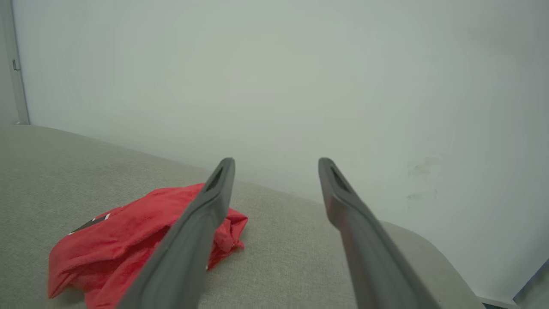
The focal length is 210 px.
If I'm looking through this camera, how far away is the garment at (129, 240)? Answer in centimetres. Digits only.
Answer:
19.1
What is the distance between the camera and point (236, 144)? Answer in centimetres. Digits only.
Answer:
65.1
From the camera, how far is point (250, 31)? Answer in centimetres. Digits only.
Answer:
55.5
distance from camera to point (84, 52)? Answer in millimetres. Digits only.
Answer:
635
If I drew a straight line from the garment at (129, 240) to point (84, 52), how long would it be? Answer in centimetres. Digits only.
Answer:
75.8
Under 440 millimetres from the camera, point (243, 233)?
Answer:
yes
